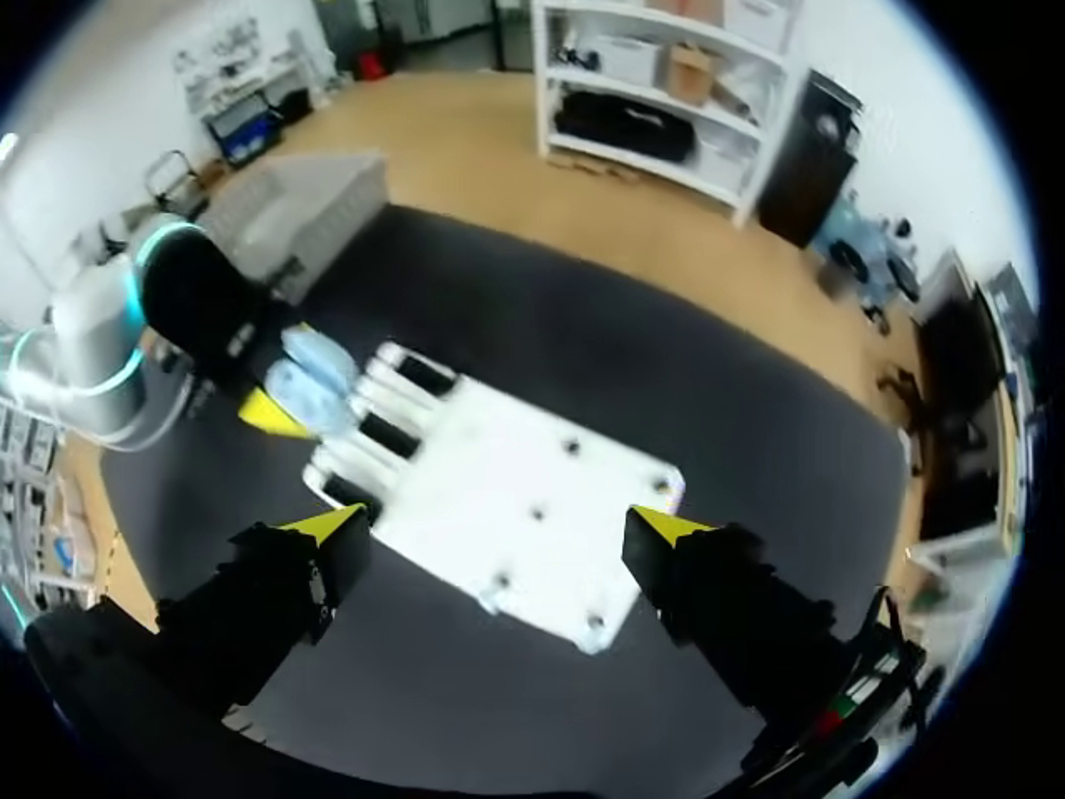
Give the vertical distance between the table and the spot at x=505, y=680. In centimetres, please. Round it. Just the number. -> 0
